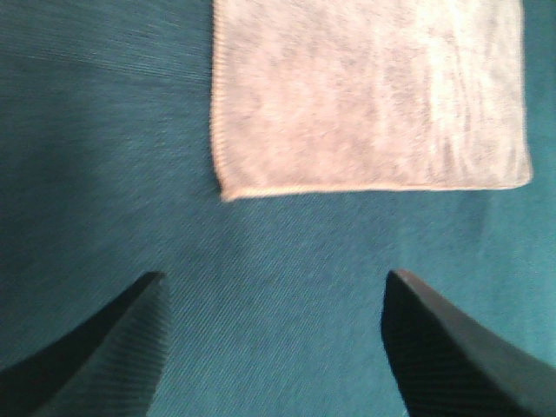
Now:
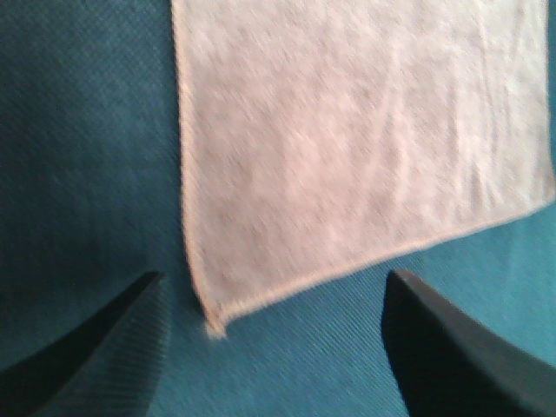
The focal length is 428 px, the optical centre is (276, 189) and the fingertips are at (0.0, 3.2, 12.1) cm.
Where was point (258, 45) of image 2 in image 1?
[270, 17]
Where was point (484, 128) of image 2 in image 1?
[457, 109]
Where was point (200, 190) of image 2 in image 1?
[224, 105]
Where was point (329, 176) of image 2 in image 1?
[320, 117]
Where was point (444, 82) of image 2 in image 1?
[420, 67]
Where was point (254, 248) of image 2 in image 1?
[262, 154]
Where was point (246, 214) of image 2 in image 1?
[256, 129]
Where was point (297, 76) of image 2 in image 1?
[298, 42]
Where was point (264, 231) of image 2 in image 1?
[269, 144]
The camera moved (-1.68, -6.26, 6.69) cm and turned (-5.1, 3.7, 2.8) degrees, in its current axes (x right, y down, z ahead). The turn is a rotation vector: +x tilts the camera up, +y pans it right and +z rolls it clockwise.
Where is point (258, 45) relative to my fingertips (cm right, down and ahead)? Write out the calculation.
In image 1: (270, 17)
Lens distortion: small
Without the rotation = (270, 17) rotated by (5.1, -3.7, -2.8) degrees = (232, -29)
Parallax in y = -29 - 45 = -74 px
Pixels from centre = -29 - 189 = -218 px
Depth = (focal length * move down - pixels from centre * move ahead) / parallax = (428 * (-6.26) - (-218) * 6.69) / (-74) = (-2679.28 - (-1458.42)) / (-74) = -1220.86 / (-74) = 16.5 cm
Right of the camera = (x - centre x) * depth / focal length = (258 - 276) * 16.5 / 428 = -0.7 cm
Down from the camera = (y - centre y) * depth / focal length = (45 - 189) * 16.5 / 428 = -5.6 cm
Offset = (right, down, depth) - fingertips = (-0.7, -5.6, 16.5) - (0.0, 3.2, 12.1) = (-0.7, -8.8, 4.4) cm
If I closed now, would that point be between the fingertips? no
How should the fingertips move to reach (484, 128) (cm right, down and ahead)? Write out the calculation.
In image 1: (457, 109)
Lens distortion: small
Without the rotation = (457, 109) rotated by (5.1, -3.7, -2.8) degrees = (424, 63)
Parallax in y = 63 - 128 = -65 px
Pixels from centre = 63 - 189 = -126 px
Depth = (focal length * move down - pixels from centre * move ahead) / parallax = (428 * (-6.26) - (-126) * 6.69) / (-65) = (-2679.28 - (-842.94)) / (-65) = -1836.34 / (-65) = 28.3 cm
Right of the camera ~ 13.6 cm
Down from the camera ~ -4.0 cm
Offset = (right, down, depth) - fingertips = (13.6, -4.0, 28.3) - (0.0, 3.2, 12.1) = (13.6, -7.2, 16.2) cm
If I closed now, would that point be between the fingertips? no
